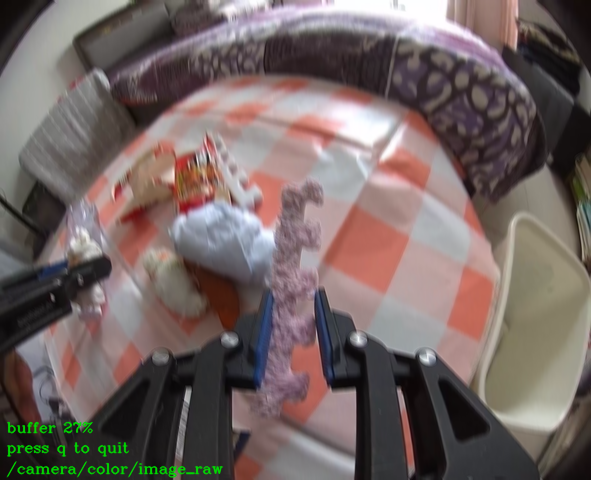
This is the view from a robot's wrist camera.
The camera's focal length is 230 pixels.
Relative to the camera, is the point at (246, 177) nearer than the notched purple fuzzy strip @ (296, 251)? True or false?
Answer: False.
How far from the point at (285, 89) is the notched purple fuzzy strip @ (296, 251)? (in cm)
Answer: 31.7
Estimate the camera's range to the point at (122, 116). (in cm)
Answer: 88.1
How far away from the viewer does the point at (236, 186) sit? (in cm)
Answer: 21.4
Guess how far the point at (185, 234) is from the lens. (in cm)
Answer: 14.0
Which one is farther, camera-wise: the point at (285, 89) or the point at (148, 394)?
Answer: point at (285, 89)
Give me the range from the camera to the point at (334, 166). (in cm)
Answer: 21.3
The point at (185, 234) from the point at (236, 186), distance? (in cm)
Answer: 9.1
